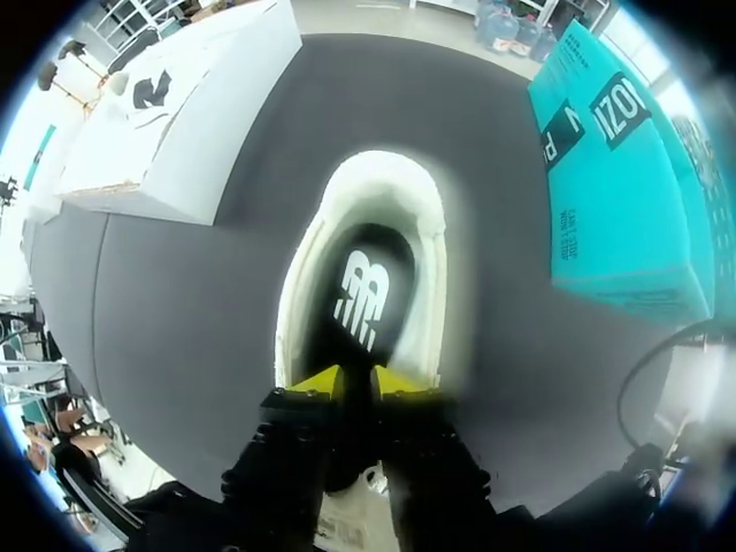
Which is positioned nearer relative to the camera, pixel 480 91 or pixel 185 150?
pixel 185 150

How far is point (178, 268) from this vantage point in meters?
0.200

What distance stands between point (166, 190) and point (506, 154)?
0.308 metres

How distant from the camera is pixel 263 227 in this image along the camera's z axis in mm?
198

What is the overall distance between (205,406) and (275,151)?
0.271 m

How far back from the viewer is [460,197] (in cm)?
19.3

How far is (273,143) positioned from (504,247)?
24.1 centimetres

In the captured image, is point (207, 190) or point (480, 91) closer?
point (207, 190)

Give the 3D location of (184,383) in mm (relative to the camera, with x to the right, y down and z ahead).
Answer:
(-190, 113, 193)

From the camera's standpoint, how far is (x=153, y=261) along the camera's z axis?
20.3cm

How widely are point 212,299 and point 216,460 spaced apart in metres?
0.196

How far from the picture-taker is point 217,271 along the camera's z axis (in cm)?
19.7

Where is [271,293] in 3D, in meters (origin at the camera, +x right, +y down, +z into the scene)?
(-0.074, 0.012, 0.194)

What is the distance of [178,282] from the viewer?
19.9 cm

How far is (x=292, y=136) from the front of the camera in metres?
0.203

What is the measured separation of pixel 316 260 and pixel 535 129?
30.0cm

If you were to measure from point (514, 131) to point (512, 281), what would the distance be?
173 mm

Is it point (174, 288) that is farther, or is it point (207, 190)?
point (174, 288)

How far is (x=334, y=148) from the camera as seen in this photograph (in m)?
0.200

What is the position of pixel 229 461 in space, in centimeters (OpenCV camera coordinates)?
(-14.8, 20.7, 18.6)

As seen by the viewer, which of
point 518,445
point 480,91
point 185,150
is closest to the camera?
point 185,150

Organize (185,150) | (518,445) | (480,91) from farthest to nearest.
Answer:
1. (480,91)
2. (518,445)
3. (185,150)

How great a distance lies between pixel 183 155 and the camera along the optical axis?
0.132 metres
